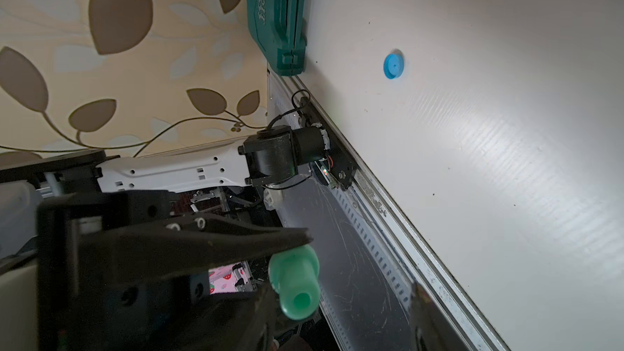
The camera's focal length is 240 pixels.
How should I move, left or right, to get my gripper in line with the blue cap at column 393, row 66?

right

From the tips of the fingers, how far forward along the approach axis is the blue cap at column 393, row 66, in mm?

222

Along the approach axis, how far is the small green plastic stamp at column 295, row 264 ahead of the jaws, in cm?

1.9

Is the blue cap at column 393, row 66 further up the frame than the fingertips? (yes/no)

Yes.

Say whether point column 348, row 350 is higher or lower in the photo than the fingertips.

Lower.

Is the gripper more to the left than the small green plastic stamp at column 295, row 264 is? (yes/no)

No.

